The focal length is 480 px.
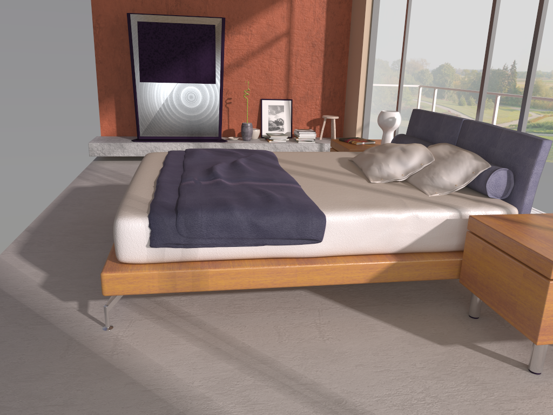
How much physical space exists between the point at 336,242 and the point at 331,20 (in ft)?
16.6

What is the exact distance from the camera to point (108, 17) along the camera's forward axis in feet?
20.5

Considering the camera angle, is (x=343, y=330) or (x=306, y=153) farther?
(x=306, y=153)

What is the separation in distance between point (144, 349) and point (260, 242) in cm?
75

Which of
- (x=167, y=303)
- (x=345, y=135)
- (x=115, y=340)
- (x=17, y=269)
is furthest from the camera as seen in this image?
(x=345, y=135)

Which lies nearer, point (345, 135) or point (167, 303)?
point (167, 303)

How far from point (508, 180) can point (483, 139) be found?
1.53 feet

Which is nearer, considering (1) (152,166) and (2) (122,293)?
(2) (122,293)

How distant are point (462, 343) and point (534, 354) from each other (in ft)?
1.09

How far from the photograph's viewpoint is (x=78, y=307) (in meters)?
2.60

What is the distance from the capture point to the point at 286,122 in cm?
696

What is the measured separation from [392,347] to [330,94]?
17.2ft

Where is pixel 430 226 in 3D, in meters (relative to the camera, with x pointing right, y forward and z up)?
(0.84, 2.61, -0.10)

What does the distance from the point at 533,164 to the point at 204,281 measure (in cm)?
195

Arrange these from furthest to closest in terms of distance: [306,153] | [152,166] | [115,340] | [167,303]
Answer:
1. [306,153]
2. [152,166]
3. [167,303]
4. [115,340]

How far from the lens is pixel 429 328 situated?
8.19 feet

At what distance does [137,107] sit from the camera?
618 cm

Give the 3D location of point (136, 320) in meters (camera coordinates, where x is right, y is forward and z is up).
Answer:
(-0.73, 2.49, -0.59)

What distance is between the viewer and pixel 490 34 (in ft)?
12.5

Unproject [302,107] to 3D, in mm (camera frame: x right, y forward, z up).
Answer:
(375, 7007, 1466)

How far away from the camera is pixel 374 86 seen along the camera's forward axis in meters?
23.4

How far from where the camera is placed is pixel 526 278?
6.88 feet

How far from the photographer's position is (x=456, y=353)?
2.28 metres
